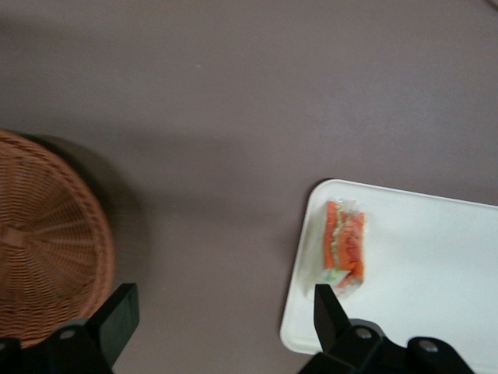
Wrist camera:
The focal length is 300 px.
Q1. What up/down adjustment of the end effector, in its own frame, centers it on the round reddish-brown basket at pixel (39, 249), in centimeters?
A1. 6.9 centimeters down

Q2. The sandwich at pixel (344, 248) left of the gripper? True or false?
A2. False

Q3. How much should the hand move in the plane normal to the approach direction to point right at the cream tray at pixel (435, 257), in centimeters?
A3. 27.1 centimeters right, then 8.2 centimeters down

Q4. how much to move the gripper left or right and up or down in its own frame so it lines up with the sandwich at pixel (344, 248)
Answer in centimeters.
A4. 13.6 centimeters right, then 6.1 centimeters down

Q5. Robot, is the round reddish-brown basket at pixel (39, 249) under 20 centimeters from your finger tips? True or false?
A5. False

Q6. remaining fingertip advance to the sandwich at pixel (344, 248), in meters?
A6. 0.225 meters

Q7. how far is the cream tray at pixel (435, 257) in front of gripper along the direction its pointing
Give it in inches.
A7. 9.6 inches

